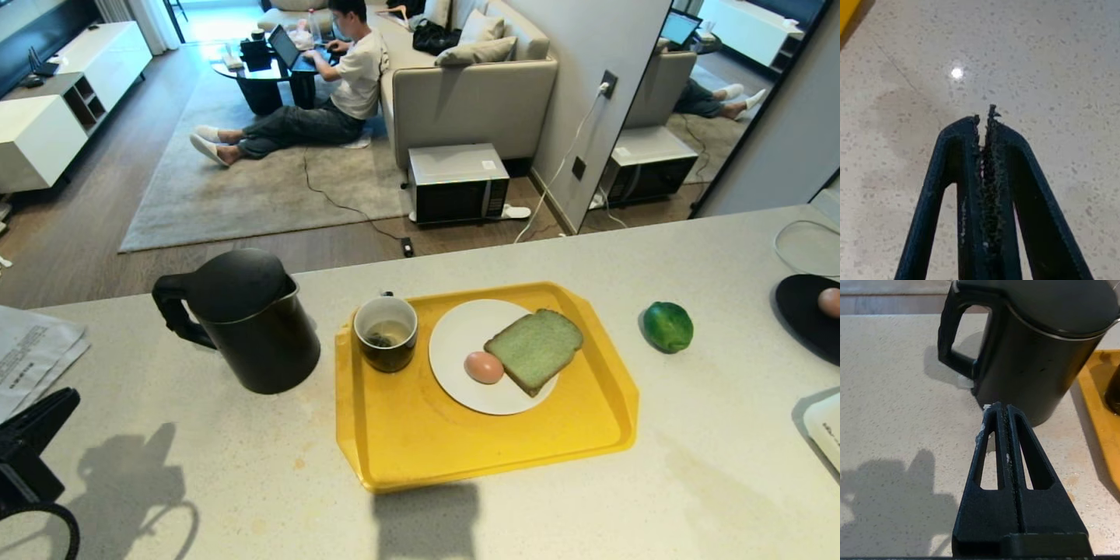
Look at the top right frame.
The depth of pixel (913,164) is 37.1 cm.
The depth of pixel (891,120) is 38.6 cm.
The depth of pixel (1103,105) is 42.6 cm.
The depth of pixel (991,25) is 44.8 cm.
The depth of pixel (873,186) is 35.7 cm.
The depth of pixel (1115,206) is 38.4 cm.
